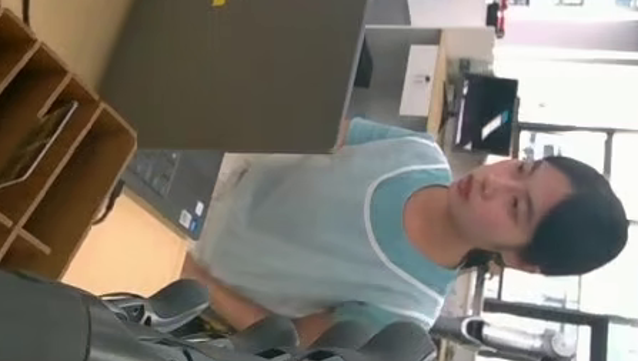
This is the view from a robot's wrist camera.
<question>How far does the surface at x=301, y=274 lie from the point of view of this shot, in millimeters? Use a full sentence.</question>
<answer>The surface at x=301, y=274 appears at a camera distance of 1014 millimeters.</answer>
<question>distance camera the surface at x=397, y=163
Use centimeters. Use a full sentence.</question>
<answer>The distance from the camera to the surface at x=397, y=163 is 105.8 centimeters.</answer>
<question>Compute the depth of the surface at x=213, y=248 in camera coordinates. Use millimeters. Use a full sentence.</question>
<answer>Along the camera's viewing axis, the surface at x=213, y=248 is 1089 millimeters out.</answer>
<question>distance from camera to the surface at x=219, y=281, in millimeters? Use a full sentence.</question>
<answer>The surface at x=219, y=281 has a depth from the camera of 1073 millimeters.</answer>
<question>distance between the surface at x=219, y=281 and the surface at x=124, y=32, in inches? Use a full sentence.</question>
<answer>The real-world distance between the surface at x=219, y=281 and the surface at x=124, y=32 is approximately 23.3 inches.</answer>
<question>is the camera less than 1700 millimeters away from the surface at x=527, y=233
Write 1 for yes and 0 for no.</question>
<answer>1</answer>
